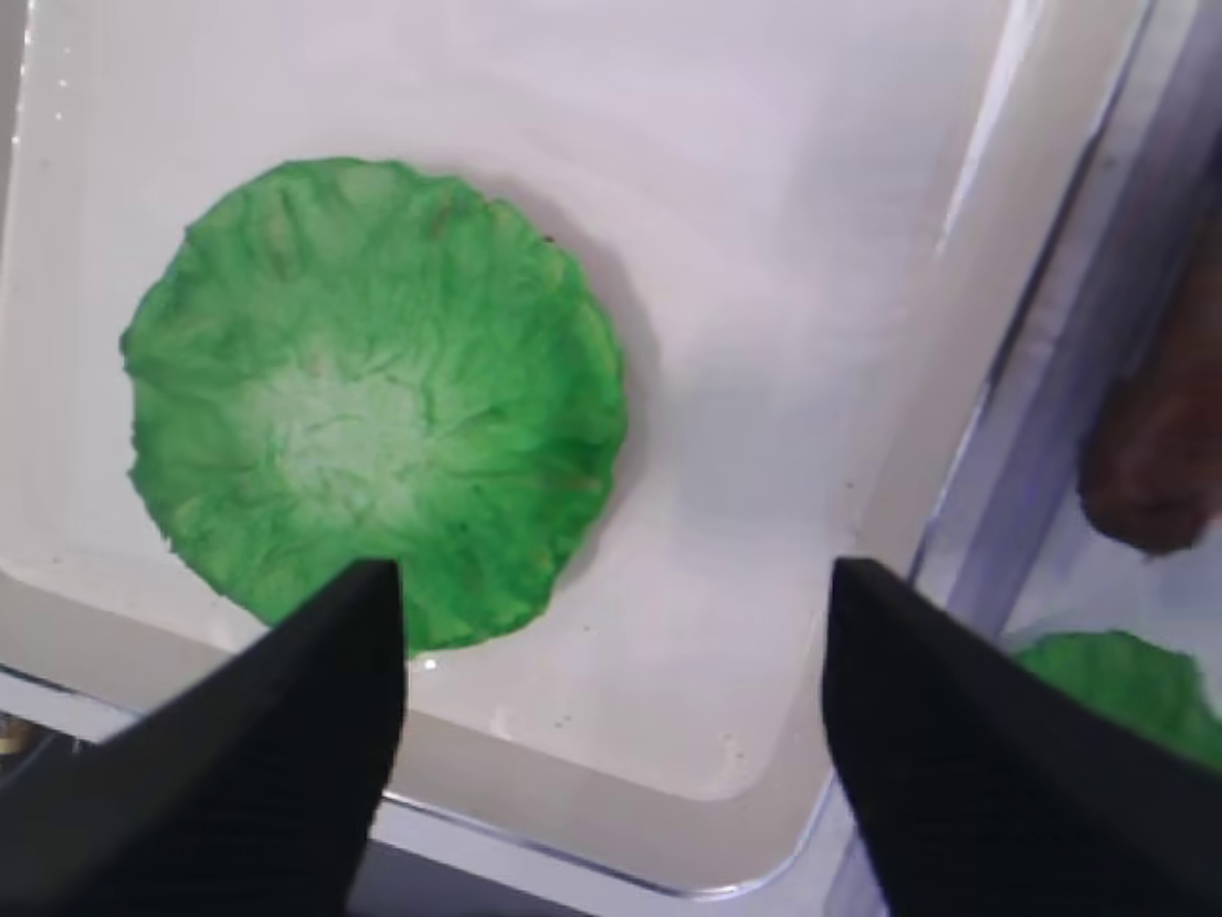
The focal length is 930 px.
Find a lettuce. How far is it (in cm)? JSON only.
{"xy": [375, 390], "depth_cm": 22.2}
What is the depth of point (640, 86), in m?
0.215
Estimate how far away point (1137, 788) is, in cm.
6.8
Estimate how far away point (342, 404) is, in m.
0.225
